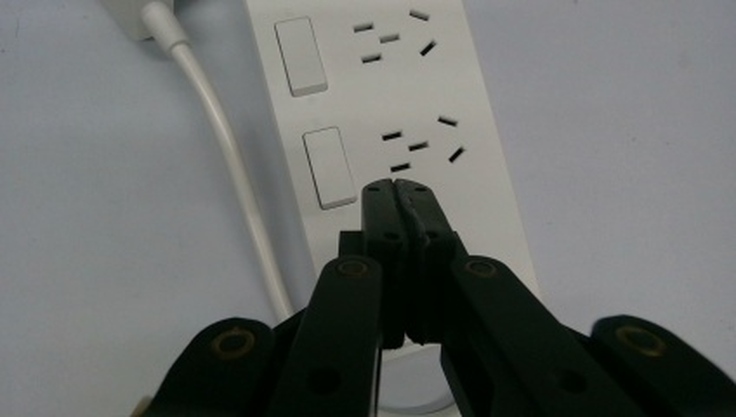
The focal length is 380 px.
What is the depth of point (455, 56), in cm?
14.8
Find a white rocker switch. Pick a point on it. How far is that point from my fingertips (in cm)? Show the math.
Where the fingertips would meet: at (401, 215), depth ≈ 11.2 cm
White rocker switch: at (330, 165), depth ≈ 14.0 cm
Ahead = object depth - fingertip depth = 14.0 - 11.2 = 2.8 cm
Right of the fingertips ≈ -2.4 cm
Down from the fingertips ≈ -1.8 cm
Straight-line distance = sqrt(ahead^2 + right^2 + down^2) = sqrt(2.8^2 + (-2.4)^2 + (-1.8)^2) = 4.1 cm
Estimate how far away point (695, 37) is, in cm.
18.9
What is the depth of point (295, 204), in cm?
14.3
